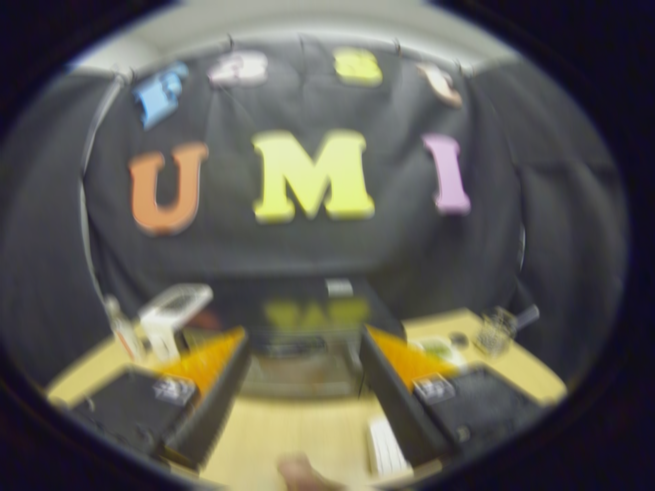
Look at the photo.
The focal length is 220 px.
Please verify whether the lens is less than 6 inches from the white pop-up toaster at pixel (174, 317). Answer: no
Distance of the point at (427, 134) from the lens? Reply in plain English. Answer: It's about 25.1 inches away.
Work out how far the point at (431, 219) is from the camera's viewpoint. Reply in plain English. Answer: The camera is 25.8 inches from the point at (431, 219).
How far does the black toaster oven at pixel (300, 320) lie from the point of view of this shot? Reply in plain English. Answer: Maybe 11.7 inches.
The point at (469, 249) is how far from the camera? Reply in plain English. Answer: About 27.3 inches.
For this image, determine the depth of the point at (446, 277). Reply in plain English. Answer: Somewhere near 27.3 inches.
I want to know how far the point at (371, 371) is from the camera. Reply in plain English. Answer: Around 4.3 inches.
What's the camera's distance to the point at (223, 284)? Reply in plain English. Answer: Roughly 23.2 inches.
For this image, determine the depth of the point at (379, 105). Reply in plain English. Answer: Roughly 24.4 inches.
